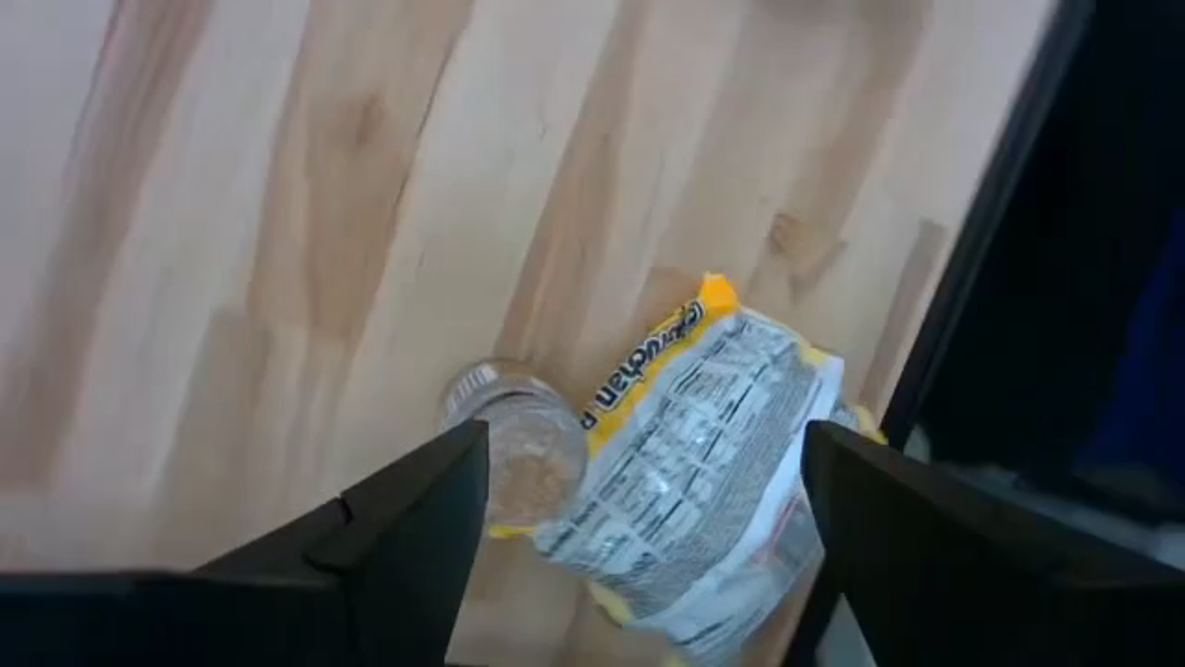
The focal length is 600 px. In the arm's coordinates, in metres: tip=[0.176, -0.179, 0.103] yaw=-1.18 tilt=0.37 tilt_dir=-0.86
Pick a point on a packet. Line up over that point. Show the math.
Packet: at (713, 484)
Spot straight below the gripper: (516, 321)
Error right in the image ~ 0.056 m
Error up in the image ~ -0.052 m
Image right, in the arm's axes = (cos(yaw), sin(yaw)) = (cos(-1.18), sin(-1.18)) = (0.381, -0.925)
Image up, in the arm's axes = (-sin(yaw), cos(yaw)) = (0.925, 0.381)
Move = error right * image right + error up * image up = 0.056 * (0.381, -0.925) + (-0.052) * (0.925, 0.381) = (-0.027, -0.072) m
Target = tip + move = (0.176, -0.179) + (-0.027, -0.072) = (0.149, -0.251) m
Distance to move = sqrt((-0.027)**2 + (-0.072)**2) = 0.077 m
Lined up to begin with (within 0.02 m)? 0.077 >= 0.02, so no
